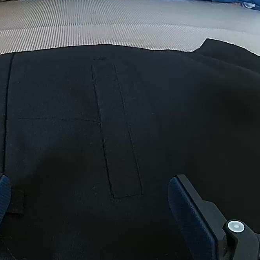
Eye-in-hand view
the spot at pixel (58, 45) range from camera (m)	0.279
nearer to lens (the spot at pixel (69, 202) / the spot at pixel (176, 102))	spot at pixel (69, 202)
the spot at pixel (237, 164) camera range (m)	0.161
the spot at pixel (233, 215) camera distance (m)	0.136
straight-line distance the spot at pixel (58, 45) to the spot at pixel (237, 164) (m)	0.243
